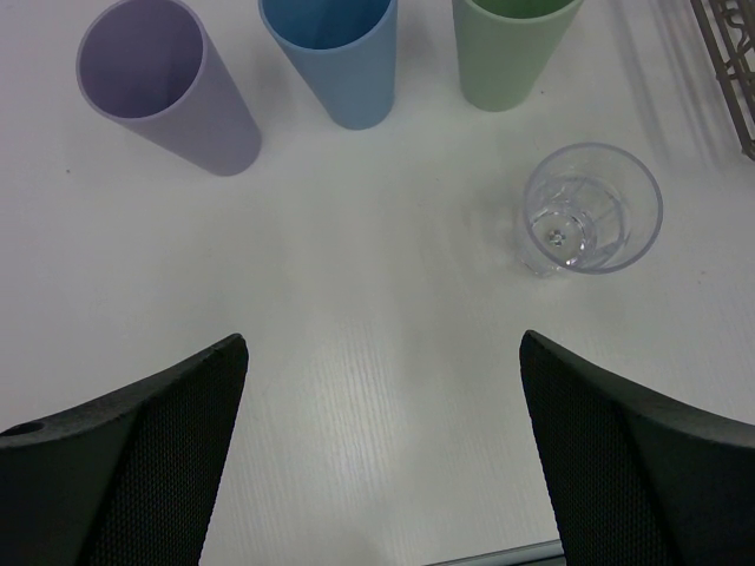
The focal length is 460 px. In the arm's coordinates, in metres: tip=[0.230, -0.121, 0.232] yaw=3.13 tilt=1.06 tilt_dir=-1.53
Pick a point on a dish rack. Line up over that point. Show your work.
Dish rack: pixel (727, 20)
Where the gripper would land: (409, 357)
Offset right in the image: about 0.261 m
Offset up in the image: about 0.266 m
Image right, in the arm's axes = (cos(yaw), sin(yaw)) = (cos(3.13), sin(3.13)) = (-1.000, 0.012)
Image up, in the arm's axes = (-sin(yaw), cos(yaw)) = (-0.012, -1.000)
Move = offset right * image right + offset up * image up = 0.261 * (-1.000, 0.012) + 0.266 * (-0.012, -1.000) = (-0.264, -0.263) m
Goal = tip + move = (0.230, -0.121) + (-0.264, -0.263) = (-0.034, -0.384) m
Length of the move = sqrt((-0.264)^2 + (-0.263)^2) = 0.373 m
Lined up to begin with (within 0.02 m)? 0.373 >= 0.02, so no
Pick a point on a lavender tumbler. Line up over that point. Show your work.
Lavender tumbler: pixel (150, 70)
Where the gripper would land: (409, 357)
Offset right in the image: about -0.183 m
Offset up in the image: about 0.208 m
Image right, in the arm's axes = (cos(yaw), sin(yaw)) = (cos(3.13), sin(3.13)) = (-1.000, 0.012)
Image up, in the arm's axes = (-sin(yaw), cos(yaw)) = (-0.012, -1.000)
Move = offset right * image right + offset up * image up = -0.183 * (-1.000, 0.012) + 0.208 * (-0.012, -1.000) = (0.181, -0.210) m
Goal = tip + move = (0.230, -0.121) + (0.181, -0.210) = (0.411, -0.331) m
Length of the move = sqrt(0.181^2 + (-0.210)^2) = 0.277 m
Lined up to begin with (within 0.02 m)? 0.277 >= 0.02, so no
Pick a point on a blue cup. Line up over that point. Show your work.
Blue cup: pixel (349, 85)
Where the gripper would land: (409, 357)
Offset right in the image: about -0.034 m
Offset up in the image: about 0.184 m
Image right, in the arm's axes = (cos(yaw), sin(yaw)) = (cos(3.13), sin(3.13)) = (-1.000, 0.012)
Image up, in the arm's axes = (-sin(yaw), cos(yaw)) = (-0.012, -1.000)
Move = offset right * image right + offset up * image up = -0.034 * (-1.000, 0.012) + 0.184 * (-0.012, -1.000) = (0.032, -0.184) m
Goal = tip + move = (0.230, -0.121) + (0.032, -0.184) = (0.262, -0.305) m
Length of the move = sqrt(0.032^2 + (-0.184)^2) = 0.187 m
Lined up to begin with (within 0.02 m)? 0.187 >= 0.02, so no
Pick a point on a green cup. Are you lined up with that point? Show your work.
Green cup: pixel (507, 38)
Where the gripper would land: (409, 357)
Offset right in the image: about 0.068 m
Offset up in the image: about 0.189 m
Image right, in the arm's axes = (cos(yaw), sin(yaw)) = (cos(3.13), sin(3.13)) = (-1.000, 0.012)
Image up, in the arm's axes = (-sin(yaw), cos(yaw)) = (-0.012, -1.000)
Move = offset right * image right + offset up * image up = 0.068 * (-1.000, 0.012) + 0.189 * (-0.012, -1.000) = (-0.070, -0.188) m
Goal = tip + move = (0.230, -0.121) + (-0.070, -0.188) = (0.160, -0.309) m
Length of the move = sqrt((-0.070)^2 + (-0.188)^2) = 0.201 m
Lined up (within 0.02 m)? 0.201 >= 0.02, so no
